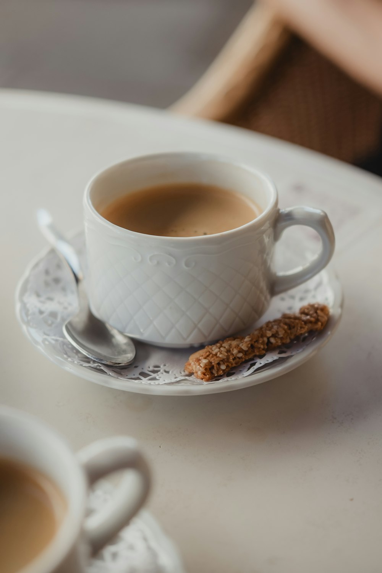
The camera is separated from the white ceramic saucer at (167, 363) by 39 cm.
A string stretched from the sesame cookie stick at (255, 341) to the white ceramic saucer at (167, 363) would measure 4 cm.
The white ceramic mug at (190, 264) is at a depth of 38 cm.
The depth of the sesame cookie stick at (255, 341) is 39 cm.
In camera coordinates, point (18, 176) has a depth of 55 cm.
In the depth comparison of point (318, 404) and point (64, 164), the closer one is point (318, 404).
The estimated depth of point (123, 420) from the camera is 37 cm.
